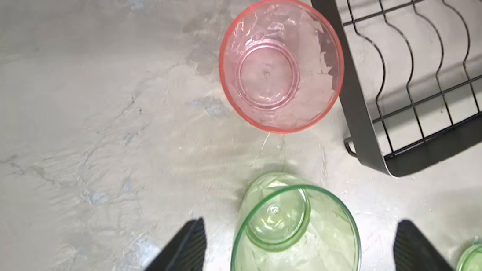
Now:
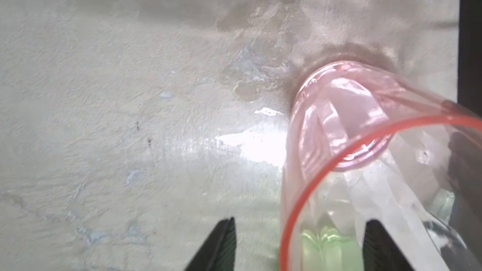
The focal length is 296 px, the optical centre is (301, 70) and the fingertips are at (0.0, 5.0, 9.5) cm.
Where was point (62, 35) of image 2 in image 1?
[88, 45]
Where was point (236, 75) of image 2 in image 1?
[196, 58]
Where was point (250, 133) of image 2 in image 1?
[208, 97]
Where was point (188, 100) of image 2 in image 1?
[166, 78]
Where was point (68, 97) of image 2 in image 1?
[87, 85]
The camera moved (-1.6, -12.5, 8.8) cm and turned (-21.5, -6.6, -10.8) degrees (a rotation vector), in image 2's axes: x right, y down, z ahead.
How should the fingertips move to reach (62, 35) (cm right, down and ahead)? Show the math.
In image 1: (88, 45)
Lens distortion: small
With the camera's turn undone = (88, 45) rotated by (21.5, 6.6, 10.8) degrees = (132, -110)
Shift in y = -110 - 35 = -145 px
Pixels from centre = -110 - 70 = -180 px
Depth = (focal length × move down - pixels from centre × move ahead) / shift = (296 × (-12.5) - (-180) × 8.8) / (-145) = (-3700 - (-1584)) / (-145) = -2116 / (-145) = 14.6 cm
Right of the camera = (x - centre x) × depth / focal length = (62 - 301) × 14.6 / 296 = -11.8 cm
Down from the camera = (y - centre y) × depth / focal length = (35 - 70) × 14.6 / 296 = -1.7 cm
Offset = (right, down, depth) - fingertips = (-11.8, -1.7, 14.6) - (0.0, 5.0, 9.5) = (-11.8, -6.7, 5.1) cm
Would the fingertips close on that exact spot? no
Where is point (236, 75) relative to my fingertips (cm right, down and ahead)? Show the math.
In image 1: (196, 58)
Lens distortion: small
With the camera's turn undone = (196, 58) rotated by (21.5, 6.6, 10.8) degrees = (240, -76)
Shift in y = -76 - 75 = -151 px
Pixels from centre = -76 - 70 = -146 px
Depth = (focal length × move down - pixels from centre × move ahead) / shift = (296 × (-12.5) - (-146) × 8.8) / (-151) = (-3700 - (-1284.8)) / (-151) = -2415.2 / (-151) = 16.0 cm
Right of the camera = (x - centre x) × depth / focal length = (236 - 301) × 16.0 / 296 = -3.5 cm
Down from the camera = (y - centre y) × depth / focal length = (75 - 70) × 16.0 / 296 = 0.3 cm
Offset = (right, down, depth) - fingertips = (-3.5, 0.3, 16.0) - (0.0, 5.0, 9.5) = (-3.5, -4.7, 6.5) cm
Would the fingertips close on that exact spot? no
